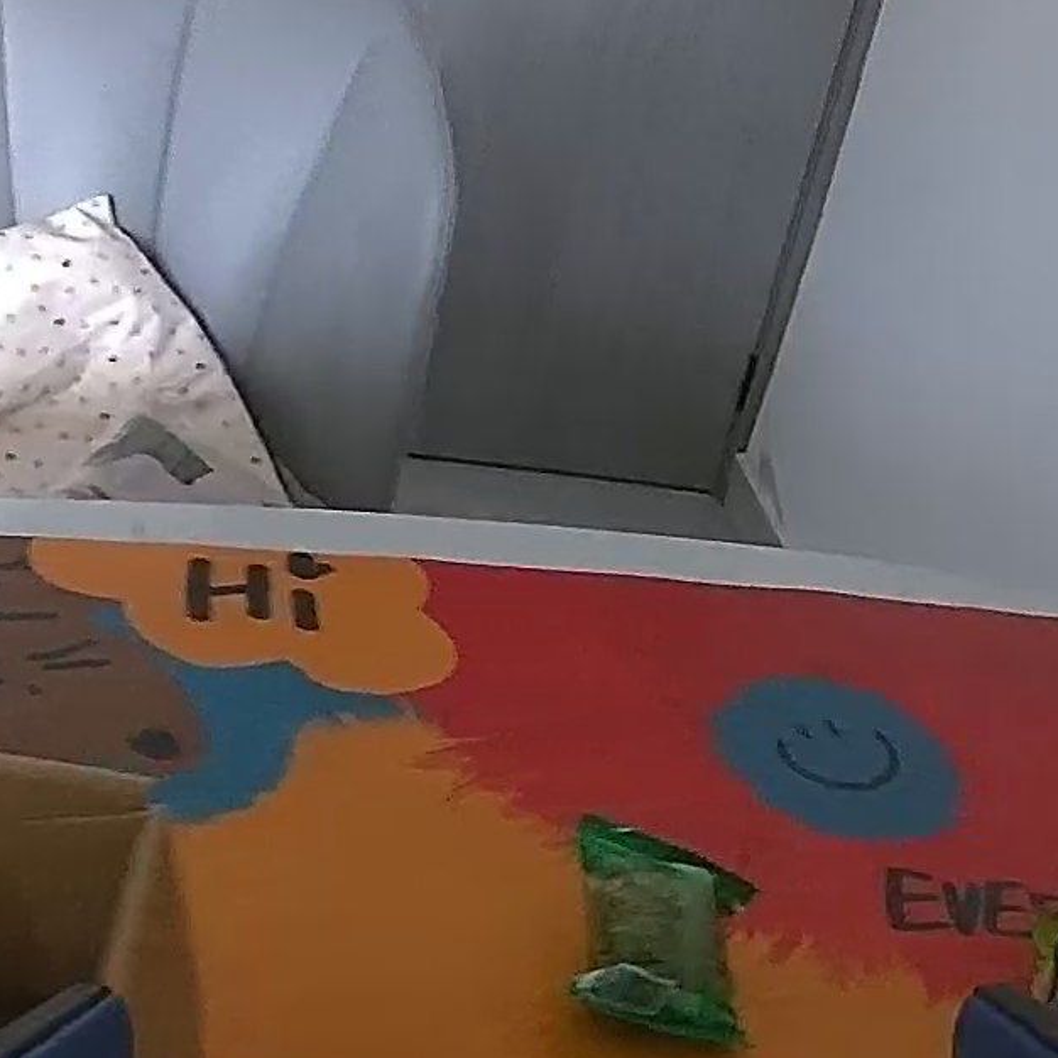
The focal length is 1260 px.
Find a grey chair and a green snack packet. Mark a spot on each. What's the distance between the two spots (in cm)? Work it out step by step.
Grey chair: pixel (169, 190), depth ≈ 92.3 cm
Green snack packet: pixel (656, 930), depth ≈ 32.4 cm
Difference across the image ≈ 57.2 cm
Depth difference = 92.3 - 32.4 = 59.9 cm
Distance = √(difference across the image² + depth difference²) = √(57.2² + 59.9²) = 82.8 cm
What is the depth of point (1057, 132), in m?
1.24
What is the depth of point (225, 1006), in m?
0.31
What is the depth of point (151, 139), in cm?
90.0
